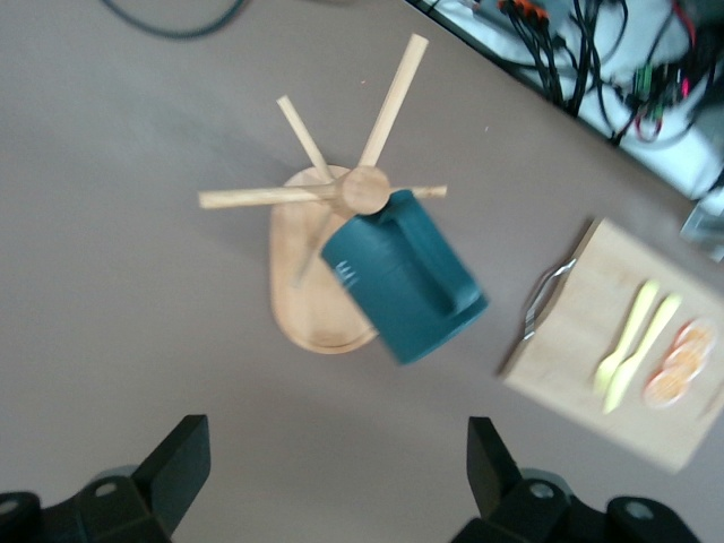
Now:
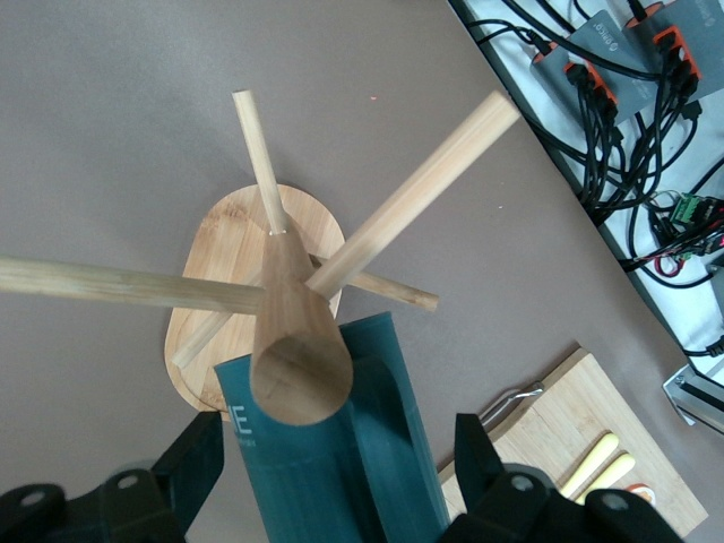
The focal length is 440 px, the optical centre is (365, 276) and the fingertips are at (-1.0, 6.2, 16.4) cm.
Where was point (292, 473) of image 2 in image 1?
[380, 281]
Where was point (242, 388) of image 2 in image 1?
[342, 241]
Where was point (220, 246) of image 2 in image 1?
[290, 224]
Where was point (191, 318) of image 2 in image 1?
[286, 275]
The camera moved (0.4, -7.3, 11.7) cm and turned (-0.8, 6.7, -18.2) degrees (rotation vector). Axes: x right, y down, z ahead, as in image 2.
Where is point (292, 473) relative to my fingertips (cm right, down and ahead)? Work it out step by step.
Same point in image 1: (380, 281)
Lens distortion: small
Corrected for the turn = (380, 281) rotated by (0.8, -6.7, 18.2) degrees = (328, 271)
Shift in y = 271 - 473 = -202 px
Pixels from centre = 271 - 276 = -5 px
Depth = (focal length * move down - pixels from centre * move ahead) / shift = (440 * (-7.3) - (-5) * 11.7) / (-202) = (-3212 - (-58.5)) / (-202) = -3153.5 / (-202) = 15.6 cm
Right of the camera = (x - centre x) * depth / focal length = (292 - 365) * 15.6 / 440 = -2.6 cm
Down from the camera = (y - centre y) * depth / focal length = (473 - 276) * 15.6 / 440 = 7.0 cm
Offset = (right, down, depth) - fingertips = (-2.6, 7.0, 15.6) - (-1.0, 6.2, 16.4) = (-1.6, 0.8, -0.8) cm
Between the fingers? yes
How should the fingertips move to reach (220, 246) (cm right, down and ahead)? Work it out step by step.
Same point in image 1: (290, 224)
Lens distortion: small
Corrected for the turn = (290, 224) rotated by (0.8, -6.7, 18.2) degrees = (258, 187)
Shift in y = 187 - 246 = -59 px
Pixels from centre = 187 - 276 = -89 px
Depth = (focal length * move down - pixels from centre * move ahead) / shift = (440 * (-7.3) - (-89) * 11.7) / (-59) = (-3212 - (-1041.3)) / (-59) = -2170.7 / (-59) = 36.8 cm
Right of the camera = (x - centre x) * depth / focal length = (220 - 365) * 36.8 / 440 = -12.1 cm
Down from the camera = (y - centre y) * depth / focal length = (246 - 276) * 36.8 / 440 = -2.5 cm
Offset = (right, down, depth) - fingertips = (-12.1, -2.5, 36.8) - (-1.0, 6.2, 16.4) = (-11.1, -8.7, 20.4) cm
Between the fingers? no
